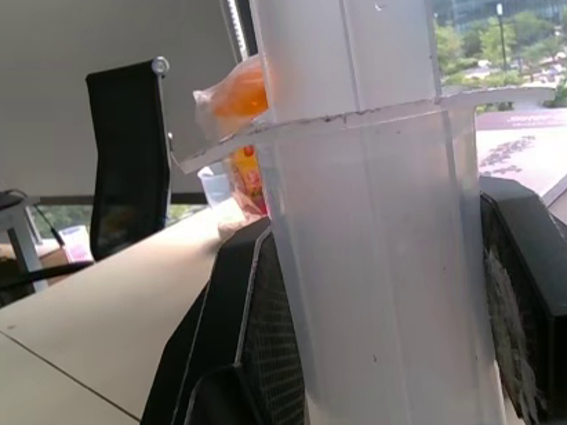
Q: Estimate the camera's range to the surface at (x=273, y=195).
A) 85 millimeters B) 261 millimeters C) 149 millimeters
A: A
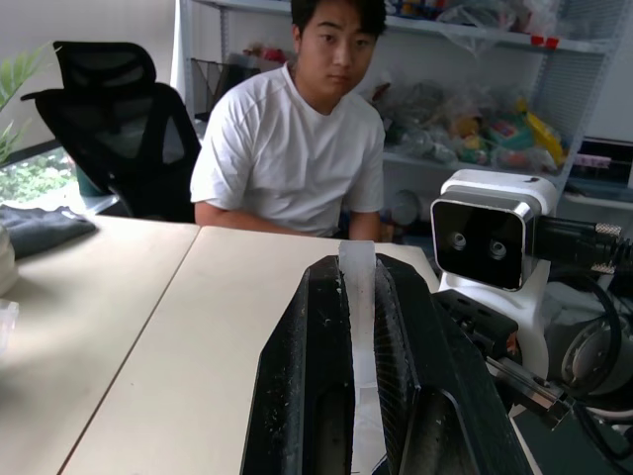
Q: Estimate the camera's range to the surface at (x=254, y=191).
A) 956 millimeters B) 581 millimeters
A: A
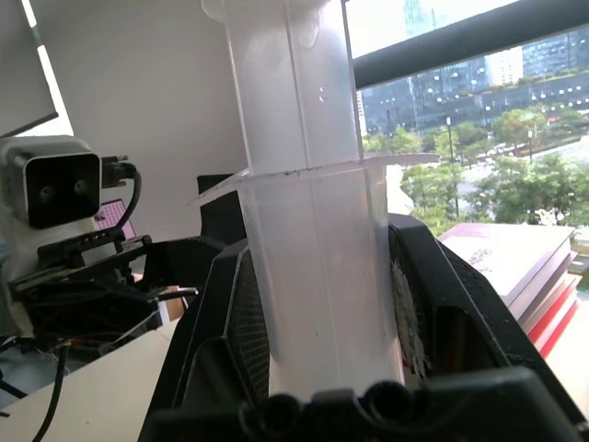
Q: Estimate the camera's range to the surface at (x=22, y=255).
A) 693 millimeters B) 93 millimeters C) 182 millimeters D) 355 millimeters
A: C
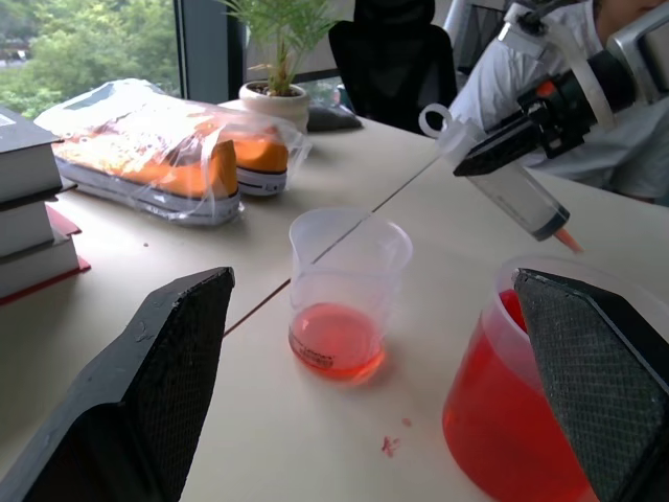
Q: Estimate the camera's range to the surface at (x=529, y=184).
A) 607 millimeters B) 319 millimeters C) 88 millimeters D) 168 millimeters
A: B
